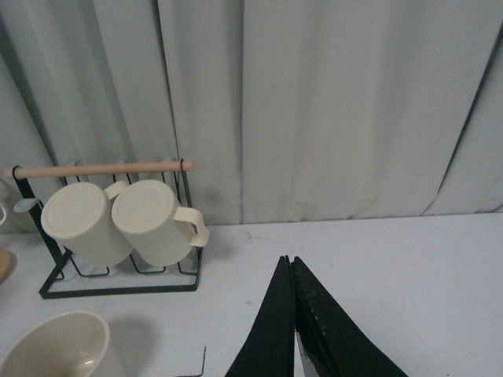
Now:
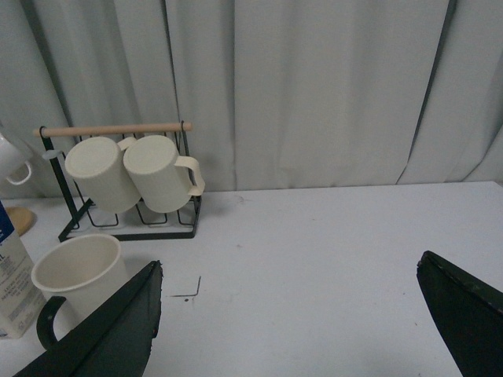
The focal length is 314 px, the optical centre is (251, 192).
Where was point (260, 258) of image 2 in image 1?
hidden
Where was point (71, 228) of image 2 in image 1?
[55, 279]
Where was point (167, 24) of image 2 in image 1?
[162, 46]
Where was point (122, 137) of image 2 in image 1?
[113, 178]
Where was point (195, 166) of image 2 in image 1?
[197, 218]
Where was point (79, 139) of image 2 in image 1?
[62, 179]
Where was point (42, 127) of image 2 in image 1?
[15, 167]
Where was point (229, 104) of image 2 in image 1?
[235, 134]
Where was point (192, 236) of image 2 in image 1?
[195, 289]
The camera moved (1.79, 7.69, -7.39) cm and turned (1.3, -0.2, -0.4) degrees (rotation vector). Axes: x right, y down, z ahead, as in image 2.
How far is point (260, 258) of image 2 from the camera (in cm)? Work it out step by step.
Match in image 1: hidden, so can't triangulate
Depth by eye ~ 48.0 cm
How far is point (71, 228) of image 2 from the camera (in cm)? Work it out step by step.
Match in image 1: (55, 279)
Lens distortion: small
Without the rotation = (55, 279) rotated by (-1.3, 0.2, 0.4) degrees = (55, 285)
Parallax in y = 285 - 228 = 57 px
Pixels from centre = 285 - 192 = 93 px
Depth = (focal length * move down - pixels from centre * move ahead) / parallax = (314 * 7.69 - 93 * (-7.39)) / 57 = (2414.66 - (-687.27)) / 57 = 3101.93 / 57 = 54.4 cm
